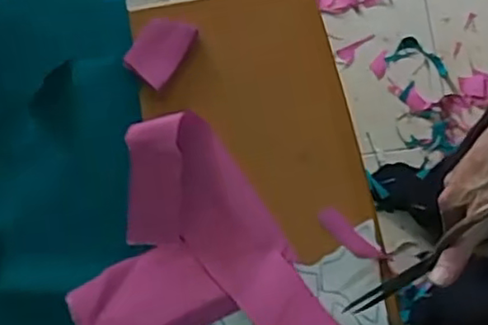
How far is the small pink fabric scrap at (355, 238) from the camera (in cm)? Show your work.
Endpoints: (321, 209), (379, 260)
True span ≈ 7.9 cm
Span in pixels = √((379 − 321)² + (260 − 209)²) = 77 px
Focal length ≈ 640 px
Distance from the camera = focal length × true span ÷ span in pixels = 640 × 7.9 ÷ 77 = 65.7 cm
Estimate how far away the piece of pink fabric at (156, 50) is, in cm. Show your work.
Endpoints: (187, 22), (145, 83)
True span ≈ 8.1 cm
Span in pixels = √((187 − 145)² + (83 − 22)²) = 74 px
Distance from the camera = focal length × true span ÷ span in pixels = 640 × 8.1 ÷ 74 = 70.1 cm
